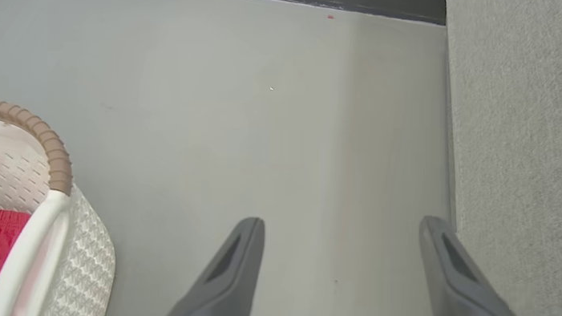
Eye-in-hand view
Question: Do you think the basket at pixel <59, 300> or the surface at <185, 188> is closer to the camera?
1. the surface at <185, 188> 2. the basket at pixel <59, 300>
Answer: 2. the basket at pixel <59, 300>

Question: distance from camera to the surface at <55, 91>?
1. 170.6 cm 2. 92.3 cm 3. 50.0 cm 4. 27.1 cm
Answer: 3. 50.0 cm

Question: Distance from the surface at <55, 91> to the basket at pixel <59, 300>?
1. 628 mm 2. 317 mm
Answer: 2. 317 mm

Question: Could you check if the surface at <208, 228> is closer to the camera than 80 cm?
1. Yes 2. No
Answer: 1. Yes

